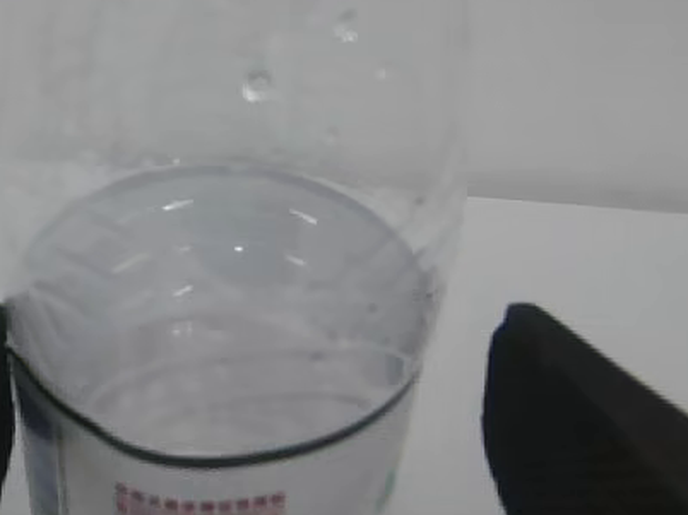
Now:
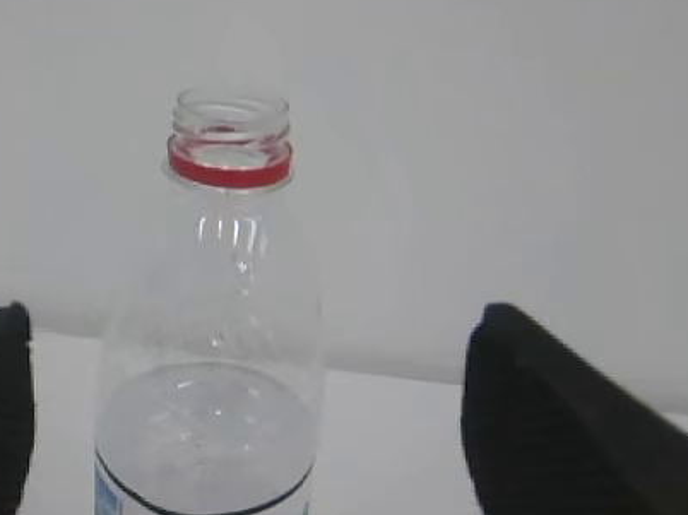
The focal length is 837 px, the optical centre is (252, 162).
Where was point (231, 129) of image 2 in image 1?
out of view
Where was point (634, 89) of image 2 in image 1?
out of view
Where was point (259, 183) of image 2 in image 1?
out of view
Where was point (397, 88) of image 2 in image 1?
out of view
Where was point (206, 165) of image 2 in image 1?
out of view
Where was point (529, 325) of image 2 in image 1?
on the gripper
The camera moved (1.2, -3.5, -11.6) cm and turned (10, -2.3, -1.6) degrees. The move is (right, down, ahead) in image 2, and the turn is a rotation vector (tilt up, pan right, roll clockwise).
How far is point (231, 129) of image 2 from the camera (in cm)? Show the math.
Match in image 1: out of view, so can't triangulate
Estimated depth ≈ 20.8 cm
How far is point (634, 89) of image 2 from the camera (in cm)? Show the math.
Match in image 1: out of view, so can't triangulate
Estimated depth ≈ 42.6 cm
